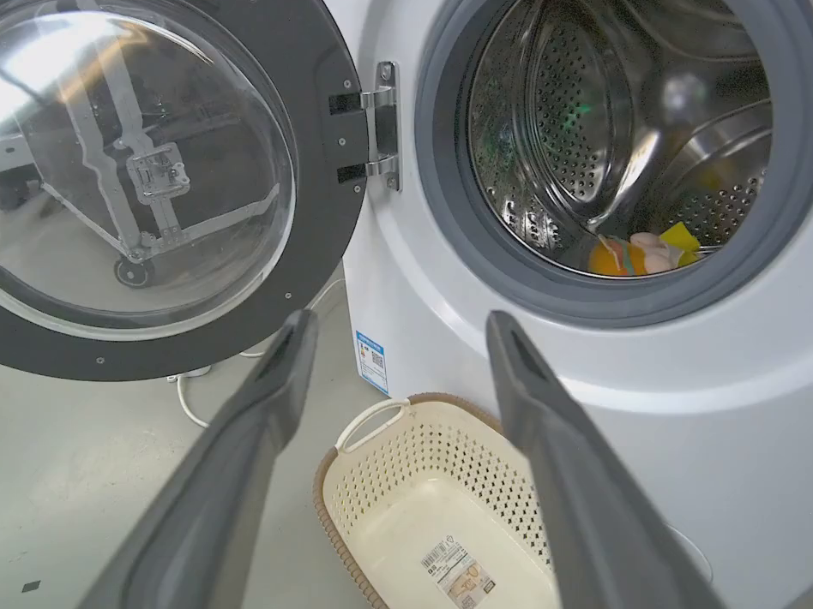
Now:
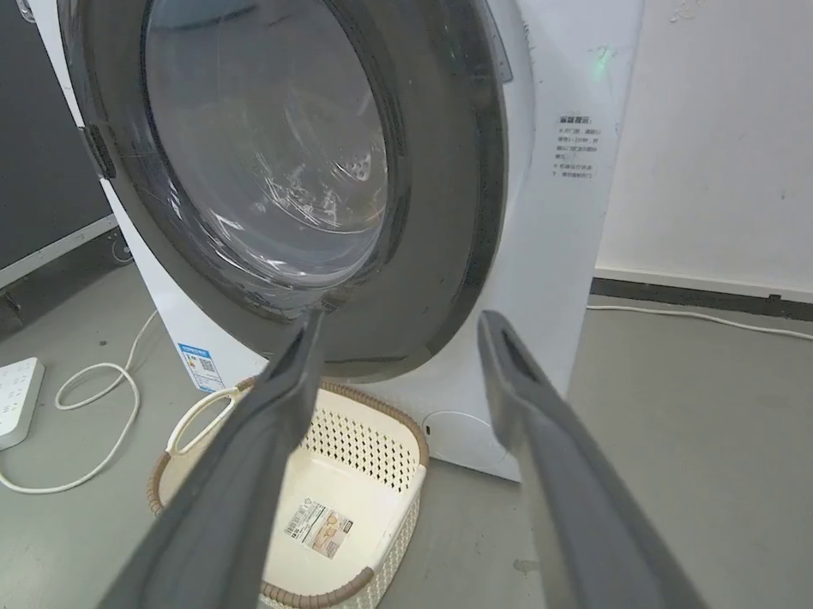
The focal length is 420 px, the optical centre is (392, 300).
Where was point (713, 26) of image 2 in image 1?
out of view
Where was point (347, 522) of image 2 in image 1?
[489, 581]
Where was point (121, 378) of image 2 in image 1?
hidden
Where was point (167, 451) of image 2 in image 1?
[336, 447]
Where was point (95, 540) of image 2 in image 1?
hidden
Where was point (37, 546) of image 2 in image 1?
hidden
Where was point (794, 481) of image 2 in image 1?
out of view
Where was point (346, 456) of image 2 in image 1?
[500, 507]
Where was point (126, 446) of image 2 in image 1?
hidden
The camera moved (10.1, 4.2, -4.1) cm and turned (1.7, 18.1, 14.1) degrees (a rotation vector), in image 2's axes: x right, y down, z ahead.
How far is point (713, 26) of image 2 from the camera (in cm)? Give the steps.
Same point in image 1: out of view, so can't triangulate
Depth ~ 64.4 cm
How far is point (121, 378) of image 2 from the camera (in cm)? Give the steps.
Same point in image 1: hidden, so can't triangulate
Depth ~ 87.0 cm
